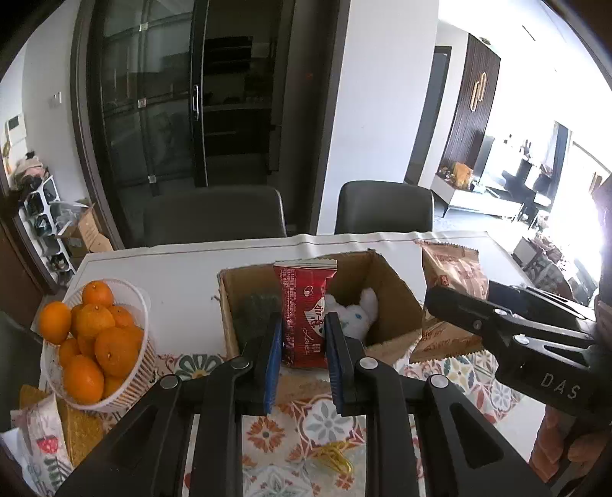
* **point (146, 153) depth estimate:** 108.9cm
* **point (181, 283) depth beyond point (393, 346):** 20.8cm
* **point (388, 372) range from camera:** 7.2cm
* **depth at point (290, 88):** 115.2cm
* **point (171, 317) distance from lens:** 38.7cm
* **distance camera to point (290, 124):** 131.9cm
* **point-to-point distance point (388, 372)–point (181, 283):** 47.5cm
